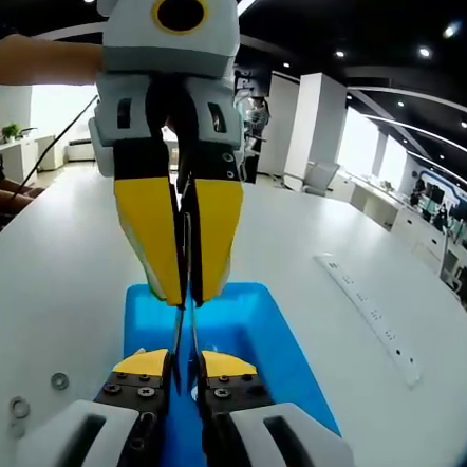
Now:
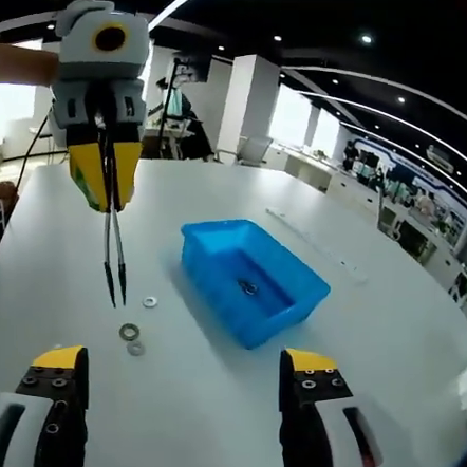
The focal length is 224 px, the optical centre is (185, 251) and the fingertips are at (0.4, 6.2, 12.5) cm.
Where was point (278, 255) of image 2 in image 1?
[283, 345]
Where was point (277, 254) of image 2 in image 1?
[282, 343]
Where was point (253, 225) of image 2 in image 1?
[264, 293]
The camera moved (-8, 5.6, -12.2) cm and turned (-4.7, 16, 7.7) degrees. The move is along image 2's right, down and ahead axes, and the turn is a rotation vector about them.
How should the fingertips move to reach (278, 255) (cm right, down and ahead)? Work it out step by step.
Match in image 1: (283, 345)
Lens distortion: too large to triangulate
Depth ≈ 28.7 cm
Right of the camera ≈ 12.6 cm
Down from the camera ≈ 0.5 cm
From the fingertips = (right, down, depth) - fingertips = (12.6, 0.5, 28.7) - (0.4, 6.2, 12.5) = (12.2, -5.7, 16.2) cm
Would closing now pinch that exact spot? no
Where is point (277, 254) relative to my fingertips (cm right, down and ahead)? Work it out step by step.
Match in image 1: (282, 343)
Lens distortion: too large to triangulate
Depth ≈ 29.0 cm
Right of the camera ≈ 12.6 cm
Down from the camera ≈ 0.4 cm
From the fingertips = (right, down, depth) - fingertips = (12.6, 0.4, 29.0) - (0.4, 6.2, 12.5) = (12.2, -5.8, 16.5) cm
Would closing now pinch that exact spot? no
